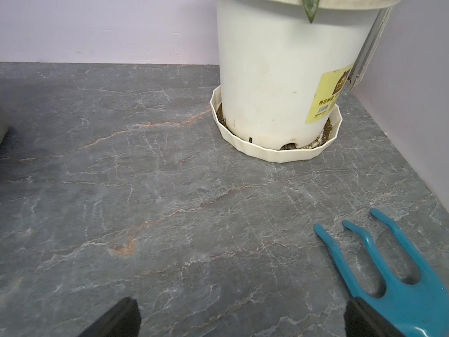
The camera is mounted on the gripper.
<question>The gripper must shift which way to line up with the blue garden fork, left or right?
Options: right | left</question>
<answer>right</answer>
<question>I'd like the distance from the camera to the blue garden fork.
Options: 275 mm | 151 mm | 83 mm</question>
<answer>151 mm</answer>
